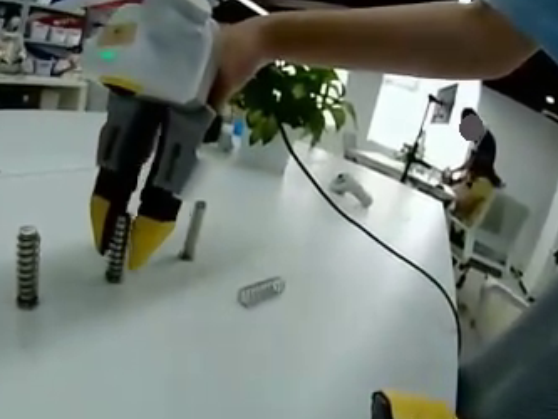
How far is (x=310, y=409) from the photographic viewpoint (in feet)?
0.669

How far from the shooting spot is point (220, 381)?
0.659 feet

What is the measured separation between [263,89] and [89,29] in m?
3.919

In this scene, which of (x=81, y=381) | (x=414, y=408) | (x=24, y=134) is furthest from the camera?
(x=24, y=134)

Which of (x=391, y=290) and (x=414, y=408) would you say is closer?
(x=414, y=408)

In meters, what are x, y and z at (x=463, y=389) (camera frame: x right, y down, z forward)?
(0.194, 0.164, 0.282)

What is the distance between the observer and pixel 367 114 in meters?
5.422

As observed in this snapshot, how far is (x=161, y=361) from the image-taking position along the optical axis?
0.198m

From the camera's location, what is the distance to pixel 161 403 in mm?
168

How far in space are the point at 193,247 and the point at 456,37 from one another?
0.313 metres

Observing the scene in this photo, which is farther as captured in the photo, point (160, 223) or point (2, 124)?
point (2, 124)

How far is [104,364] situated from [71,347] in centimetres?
2.5

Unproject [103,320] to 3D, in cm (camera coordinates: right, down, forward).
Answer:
(-11.7, 7.6, 21.0)

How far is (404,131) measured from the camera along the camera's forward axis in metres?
5.151

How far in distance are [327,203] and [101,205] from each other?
58.5 centimetres

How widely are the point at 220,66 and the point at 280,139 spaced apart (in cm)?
66.8

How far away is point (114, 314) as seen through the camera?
0.221 metres

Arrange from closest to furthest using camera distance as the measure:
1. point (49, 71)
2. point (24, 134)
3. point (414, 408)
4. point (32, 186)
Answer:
point (414, 408), point (32, 186), point (24, 134), point (49, 71)

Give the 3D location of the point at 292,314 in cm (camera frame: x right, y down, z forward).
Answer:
(1.4, 9.2, 30.8)

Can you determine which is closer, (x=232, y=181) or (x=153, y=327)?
(x=153, y=327)

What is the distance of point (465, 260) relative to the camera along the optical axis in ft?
7.866

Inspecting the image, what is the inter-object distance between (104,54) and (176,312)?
0.188m

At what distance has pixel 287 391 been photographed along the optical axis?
0.214 m
